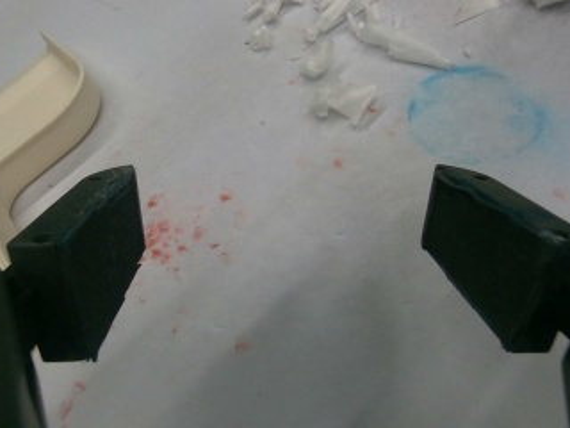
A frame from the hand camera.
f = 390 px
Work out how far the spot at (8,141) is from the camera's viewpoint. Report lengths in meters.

0.202 meters

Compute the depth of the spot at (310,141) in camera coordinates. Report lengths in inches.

6.2 inches

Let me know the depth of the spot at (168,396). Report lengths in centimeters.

11.6 centimeters

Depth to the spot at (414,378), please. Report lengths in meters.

0.106 meters

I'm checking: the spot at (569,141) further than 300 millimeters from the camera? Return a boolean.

False

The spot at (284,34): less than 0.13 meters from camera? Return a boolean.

False

